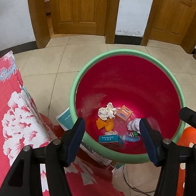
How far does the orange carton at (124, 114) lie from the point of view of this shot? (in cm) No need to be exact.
39
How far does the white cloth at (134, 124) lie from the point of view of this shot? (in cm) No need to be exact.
37
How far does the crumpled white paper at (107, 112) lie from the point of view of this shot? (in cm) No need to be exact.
40
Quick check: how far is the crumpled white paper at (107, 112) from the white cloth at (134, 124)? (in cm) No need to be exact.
10
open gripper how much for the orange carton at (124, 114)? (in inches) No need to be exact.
2
